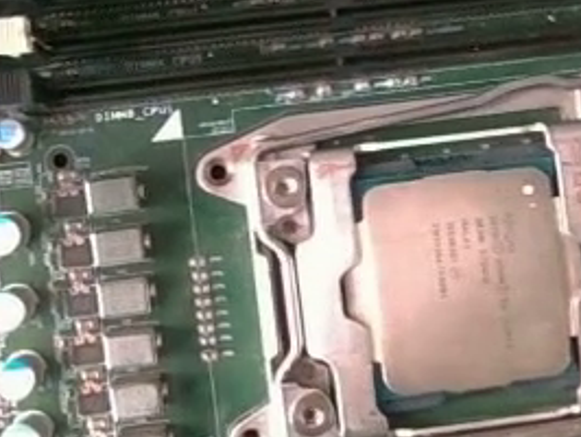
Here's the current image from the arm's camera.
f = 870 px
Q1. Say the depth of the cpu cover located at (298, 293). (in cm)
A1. Maybe 17.5 cm.

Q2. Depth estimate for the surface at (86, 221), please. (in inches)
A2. Roughly 7.0 in.

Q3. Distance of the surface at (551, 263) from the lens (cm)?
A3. Looks like 17.6 cm.

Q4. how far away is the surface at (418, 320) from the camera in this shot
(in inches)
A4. Somewhere near 6.9 in.

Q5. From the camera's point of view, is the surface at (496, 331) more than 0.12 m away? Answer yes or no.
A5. Yes

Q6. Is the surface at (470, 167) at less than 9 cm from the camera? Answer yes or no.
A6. No

